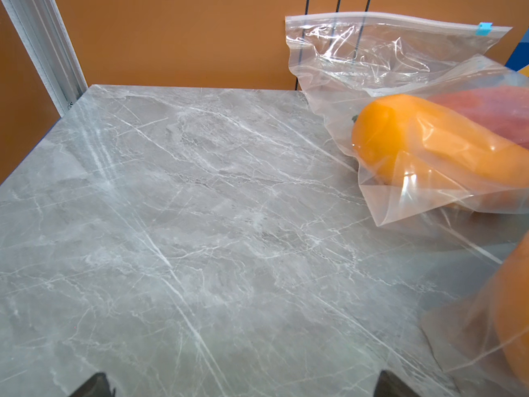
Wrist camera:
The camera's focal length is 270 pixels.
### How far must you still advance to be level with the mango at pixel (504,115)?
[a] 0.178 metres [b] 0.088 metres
[a] 0.178 metres

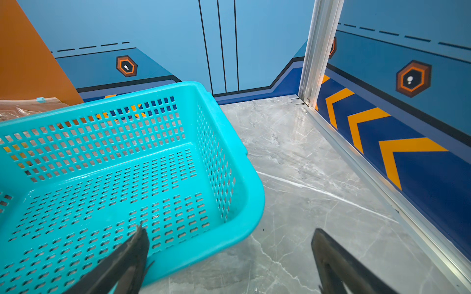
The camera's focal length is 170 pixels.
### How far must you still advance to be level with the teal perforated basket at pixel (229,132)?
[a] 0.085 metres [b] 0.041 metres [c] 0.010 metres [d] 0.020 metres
[a] 0.085 metres

